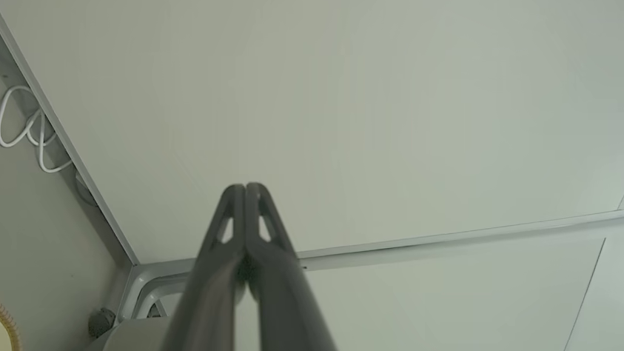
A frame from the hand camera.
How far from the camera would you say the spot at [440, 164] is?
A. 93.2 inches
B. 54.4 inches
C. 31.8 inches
C
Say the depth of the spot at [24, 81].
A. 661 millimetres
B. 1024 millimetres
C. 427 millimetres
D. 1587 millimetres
A
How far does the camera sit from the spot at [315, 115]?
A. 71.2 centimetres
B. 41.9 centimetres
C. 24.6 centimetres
A
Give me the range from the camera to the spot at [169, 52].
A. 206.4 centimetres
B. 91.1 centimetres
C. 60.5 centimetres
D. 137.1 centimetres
C
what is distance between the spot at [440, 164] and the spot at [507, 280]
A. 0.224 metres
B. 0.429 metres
B
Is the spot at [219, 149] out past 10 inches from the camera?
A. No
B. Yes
B
